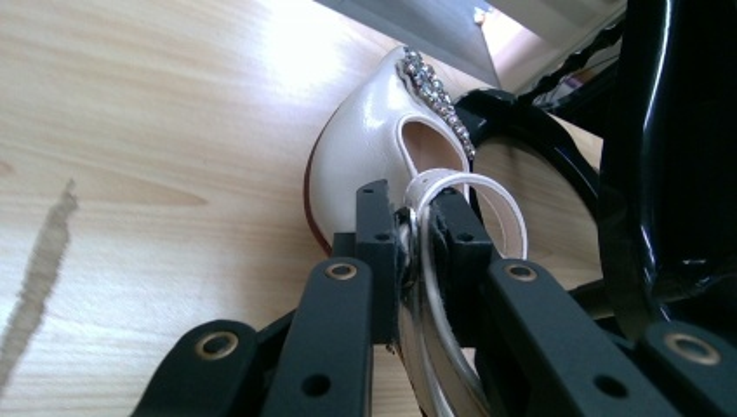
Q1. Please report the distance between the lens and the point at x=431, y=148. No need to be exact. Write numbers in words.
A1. Eighteen centimetres

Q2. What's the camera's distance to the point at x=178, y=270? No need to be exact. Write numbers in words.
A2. Sixteen centimetres

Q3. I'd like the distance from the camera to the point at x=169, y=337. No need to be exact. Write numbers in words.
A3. Fifteen centimetres

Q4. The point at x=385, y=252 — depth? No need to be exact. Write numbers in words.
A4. Eight centimetres

